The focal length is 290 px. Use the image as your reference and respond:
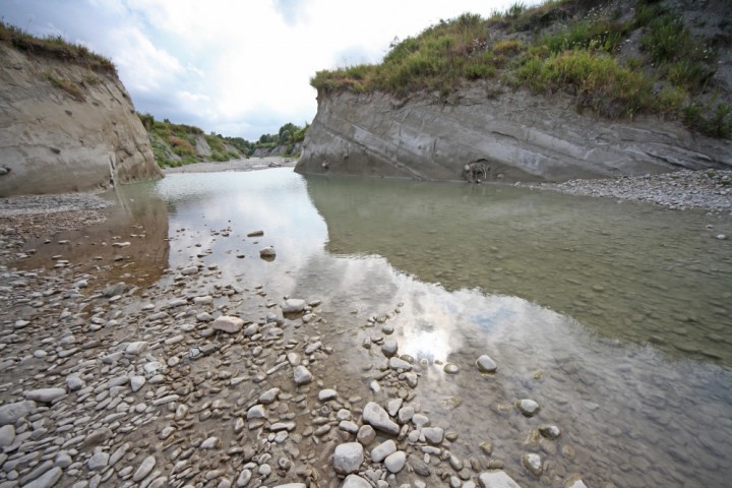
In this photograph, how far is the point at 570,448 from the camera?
178 cm

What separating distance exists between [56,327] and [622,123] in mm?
15916

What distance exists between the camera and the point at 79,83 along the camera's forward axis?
15.5 m

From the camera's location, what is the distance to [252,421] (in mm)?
2033

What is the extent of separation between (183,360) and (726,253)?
7553 mm

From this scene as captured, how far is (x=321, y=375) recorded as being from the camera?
2463 mm

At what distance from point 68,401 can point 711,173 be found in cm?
1451

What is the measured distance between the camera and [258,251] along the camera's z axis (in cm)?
548

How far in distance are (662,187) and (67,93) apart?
2509 centimetres

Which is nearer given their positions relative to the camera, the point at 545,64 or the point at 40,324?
the point at 40,324

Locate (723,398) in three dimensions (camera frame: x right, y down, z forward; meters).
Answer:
(2.59, 1.12, 2.09)

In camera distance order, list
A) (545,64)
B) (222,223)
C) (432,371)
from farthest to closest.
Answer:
(545,64) > (222,223) > (432,371)

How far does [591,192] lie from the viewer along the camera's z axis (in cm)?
943

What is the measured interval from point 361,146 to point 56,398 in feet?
57.4

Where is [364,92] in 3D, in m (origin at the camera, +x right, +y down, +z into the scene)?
(-0.10, -9.51, 18.05)

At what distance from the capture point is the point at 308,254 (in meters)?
5.29

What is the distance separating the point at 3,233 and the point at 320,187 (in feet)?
33.7

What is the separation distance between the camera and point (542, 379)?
232cm

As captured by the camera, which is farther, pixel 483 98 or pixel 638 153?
pixel 483 98

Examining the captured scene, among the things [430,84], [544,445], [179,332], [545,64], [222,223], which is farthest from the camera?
[430,84]

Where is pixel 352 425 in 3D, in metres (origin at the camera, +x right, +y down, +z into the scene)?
(-0.09, 1.24, 1.97)

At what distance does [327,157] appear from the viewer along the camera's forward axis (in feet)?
66.2

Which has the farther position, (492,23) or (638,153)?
(492,23)
